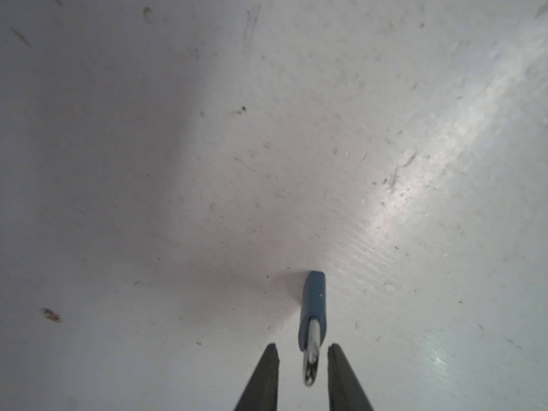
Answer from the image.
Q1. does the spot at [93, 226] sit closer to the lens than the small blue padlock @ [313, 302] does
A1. no

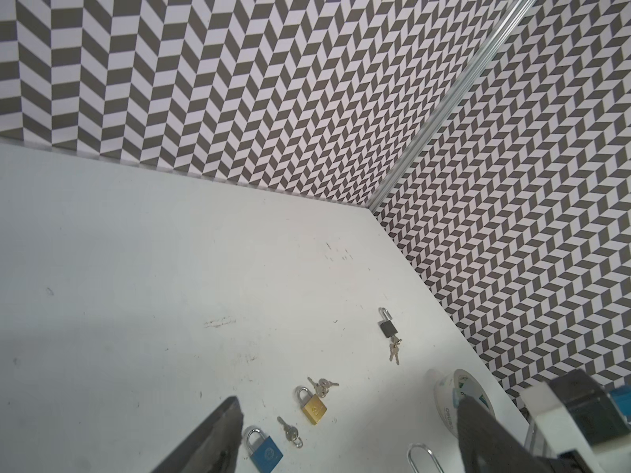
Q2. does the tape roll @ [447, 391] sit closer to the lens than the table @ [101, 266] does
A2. no

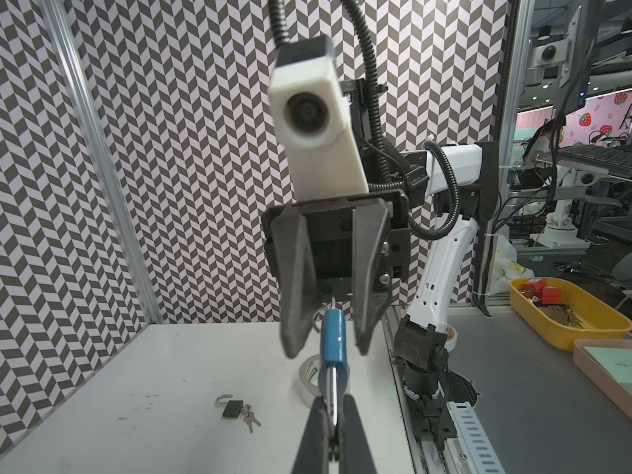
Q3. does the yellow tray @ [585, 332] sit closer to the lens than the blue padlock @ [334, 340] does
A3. no

